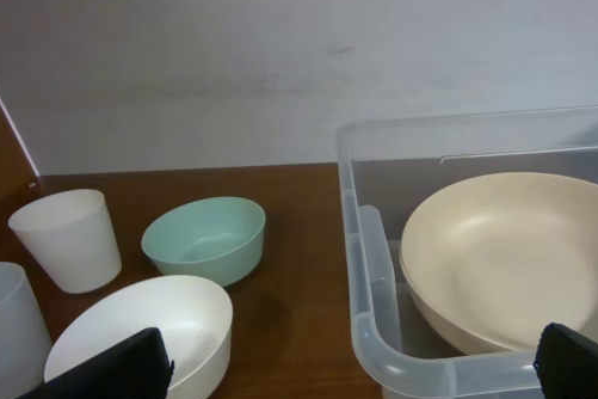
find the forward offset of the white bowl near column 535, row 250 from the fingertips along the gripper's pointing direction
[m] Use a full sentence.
The forward offset of the white bowl near column 535, row 250 from the gripper's fingertips along the gripper's pointing direction is 0.231 m.
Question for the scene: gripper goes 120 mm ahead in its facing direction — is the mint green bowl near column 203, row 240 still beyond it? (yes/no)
yes
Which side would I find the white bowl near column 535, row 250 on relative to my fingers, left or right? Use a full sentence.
To center on the white bowl near column 535, row 250, the arm must translate right.
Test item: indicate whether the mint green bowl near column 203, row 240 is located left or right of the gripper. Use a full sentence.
Relative to my fingers, the mint green bowl near column 203, row 240 is on my left.
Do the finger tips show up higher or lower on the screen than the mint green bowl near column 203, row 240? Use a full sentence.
In the picture, the finger tips appear lower than the mint green bowl near column 203, row 240.
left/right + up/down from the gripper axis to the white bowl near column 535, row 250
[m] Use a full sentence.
To line the gripper up with the white bowl near column 535, row 250 in its own frame, it should move 0.163 m right and 0.116 m down.
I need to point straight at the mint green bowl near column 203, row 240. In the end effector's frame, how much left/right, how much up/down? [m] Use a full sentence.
To line the gripper up with the mint green bowl near column 203, row 240 in its own frame, it should move 0.172 m left and 0.148 m down.
